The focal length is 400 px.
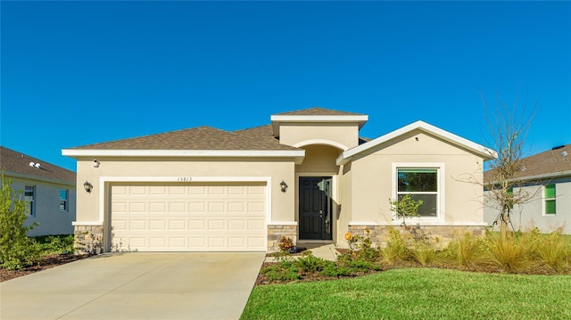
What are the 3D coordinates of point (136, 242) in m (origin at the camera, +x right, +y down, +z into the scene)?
(-4.32, 2.42, 11.77)

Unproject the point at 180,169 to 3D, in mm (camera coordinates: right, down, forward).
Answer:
(-3070, 287, 11844)

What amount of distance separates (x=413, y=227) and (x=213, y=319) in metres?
7.94

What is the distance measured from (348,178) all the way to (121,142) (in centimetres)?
700

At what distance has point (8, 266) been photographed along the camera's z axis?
888 cm

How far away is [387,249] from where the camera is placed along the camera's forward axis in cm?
941

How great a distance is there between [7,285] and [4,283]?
223 millimetres

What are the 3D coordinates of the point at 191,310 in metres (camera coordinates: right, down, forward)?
(-1.35, 2.17, 5.81)

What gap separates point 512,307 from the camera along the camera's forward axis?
5.73 m

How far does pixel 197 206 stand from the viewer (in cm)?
1188

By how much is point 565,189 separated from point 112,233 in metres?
17.8

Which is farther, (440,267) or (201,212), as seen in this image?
(201,212)

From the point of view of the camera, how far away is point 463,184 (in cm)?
1201

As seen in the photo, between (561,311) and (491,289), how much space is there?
1.24 metres

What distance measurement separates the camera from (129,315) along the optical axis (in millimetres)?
5582

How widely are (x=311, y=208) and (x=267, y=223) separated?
341 cm

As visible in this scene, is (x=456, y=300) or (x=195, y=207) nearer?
(x=456, y=300)

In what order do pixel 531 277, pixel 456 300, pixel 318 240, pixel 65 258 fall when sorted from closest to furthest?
pixel 456 300 → pixel 531 277 → pixel 65 258 → pixel 318 240

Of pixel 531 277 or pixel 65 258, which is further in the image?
pixel 65 258

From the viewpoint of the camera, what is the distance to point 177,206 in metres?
11.8

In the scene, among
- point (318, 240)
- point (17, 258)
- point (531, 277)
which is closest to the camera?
point (531, 277)

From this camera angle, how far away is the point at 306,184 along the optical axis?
1477 cm

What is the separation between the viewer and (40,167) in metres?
19.3
